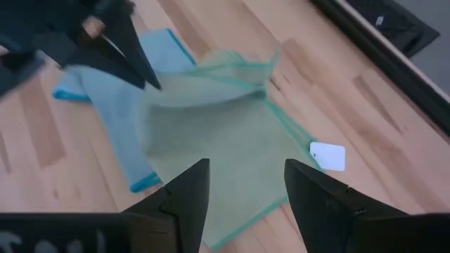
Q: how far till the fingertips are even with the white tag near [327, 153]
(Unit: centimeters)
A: approximately 19.1 cm
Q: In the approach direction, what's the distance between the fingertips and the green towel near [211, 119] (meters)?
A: approximately 0.242 m
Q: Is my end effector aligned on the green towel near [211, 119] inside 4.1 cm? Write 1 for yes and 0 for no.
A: 0
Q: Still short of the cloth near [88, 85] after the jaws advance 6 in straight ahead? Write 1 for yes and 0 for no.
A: 1
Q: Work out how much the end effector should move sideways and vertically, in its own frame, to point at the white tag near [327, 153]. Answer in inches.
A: right by 5.2 in and down by 3.5 in
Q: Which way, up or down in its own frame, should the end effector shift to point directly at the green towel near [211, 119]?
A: down
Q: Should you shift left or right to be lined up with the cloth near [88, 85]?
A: left
